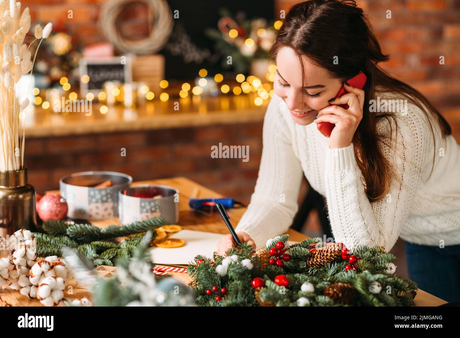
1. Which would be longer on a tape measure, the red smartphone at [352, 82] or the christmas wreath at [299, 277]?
the christmas wreath
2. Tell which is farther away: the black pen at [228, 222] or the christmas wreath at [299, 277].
the black pen
